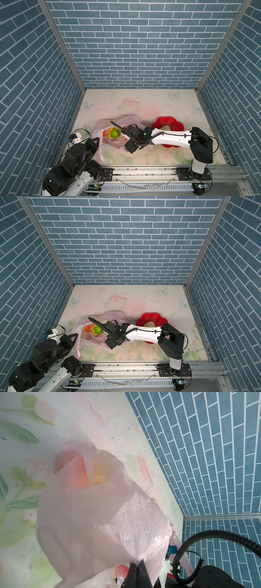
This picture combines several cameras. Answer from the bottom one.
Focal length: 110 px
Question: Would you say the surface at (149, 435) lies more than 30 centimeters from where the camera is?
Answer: yes

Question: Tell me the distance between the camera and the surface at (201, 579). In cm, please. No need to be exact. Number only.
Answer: 17

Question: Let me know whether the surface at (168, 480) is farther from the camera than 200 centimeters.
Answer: no

